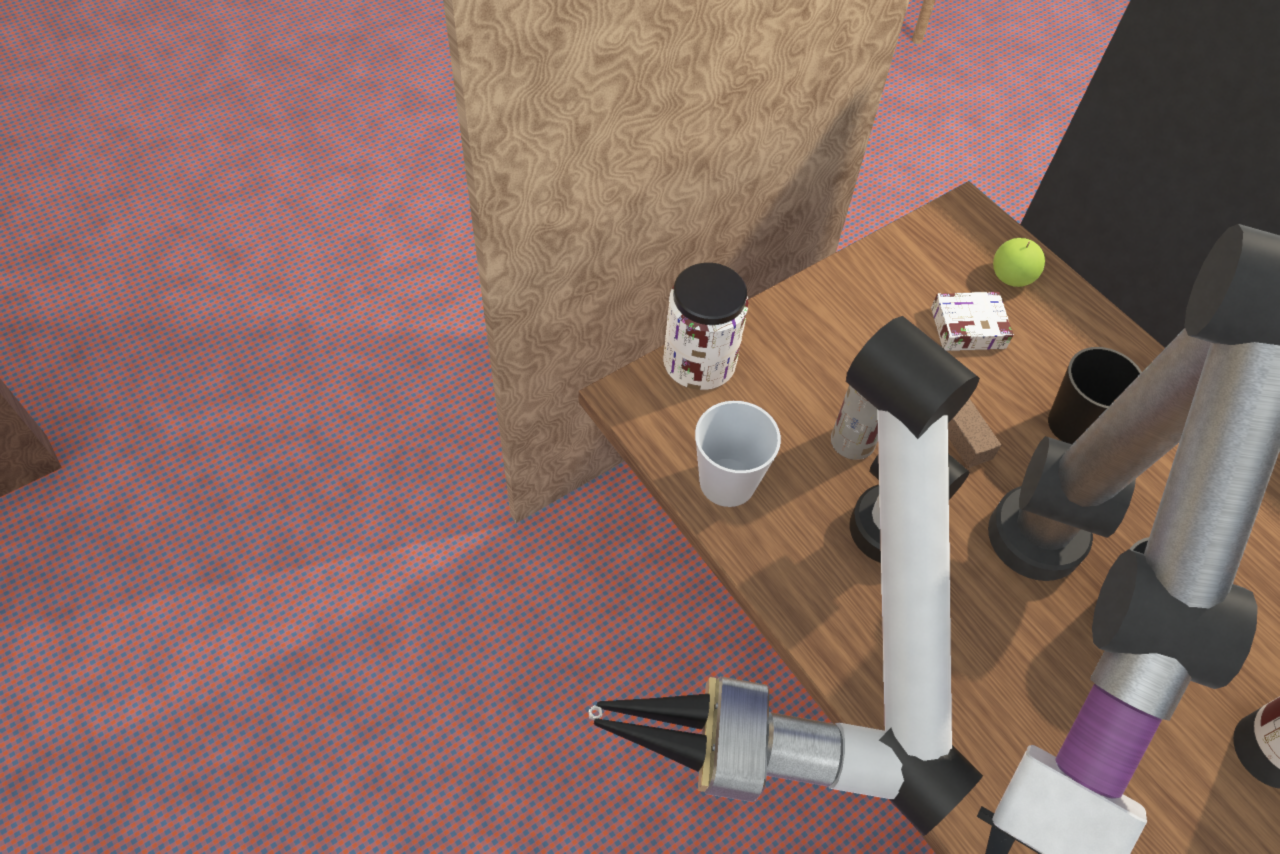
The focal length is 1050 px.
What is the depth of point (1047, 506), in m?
1.055
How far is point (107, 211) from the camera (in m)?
2.252
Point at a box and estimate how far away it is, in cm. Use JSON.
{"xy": [972, 436], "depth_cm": 120.9}
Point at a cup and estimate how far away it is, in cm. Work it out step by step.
Pixel: (1096, 382)
Edge pixels: (1049, 425), (1119, 352)
Size in pixels = √((1119 - 1049)² + (425 - 352)²) = 101 px
Actual size ≈ 11.3 cm
Depth = focal length · actual size / size in pixels = 1050 · 11.3 / 101 = 117.5 cm
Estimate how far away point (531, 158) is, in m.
1.216
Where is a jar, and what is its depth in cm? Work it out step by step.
Pixel: (705, 325)
Edge pixels: (694, 388), (715, 263)
Size in pixels = √((715 - 694)² + (388 - 263)²) = 127 px
Actual size ≈ 15.3 cm
Depth = focal length · actual size / size in pixels = 1050 · 15.3 / 127 = 126.5 cm
